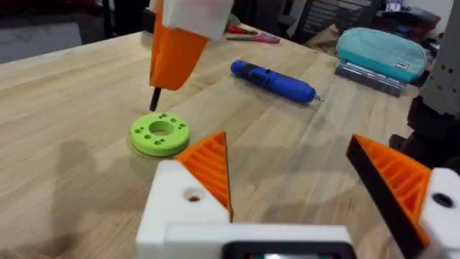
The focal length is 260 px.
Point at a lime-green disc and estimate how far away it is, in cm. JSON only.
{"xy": [160, 130], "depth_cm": 42.1}
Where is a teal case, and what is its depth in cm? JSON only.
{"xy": [390, 55], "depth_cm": 72.7}
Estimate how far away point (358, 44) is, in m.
0.750
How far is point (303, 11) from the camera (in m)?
1.699
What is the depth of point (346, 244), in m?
0.098
